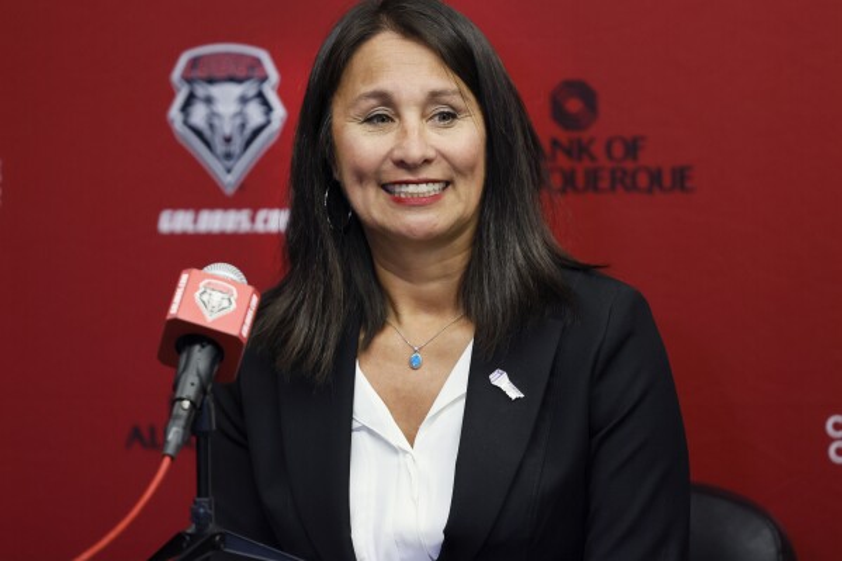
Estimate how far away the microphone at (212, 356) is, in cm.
272.9
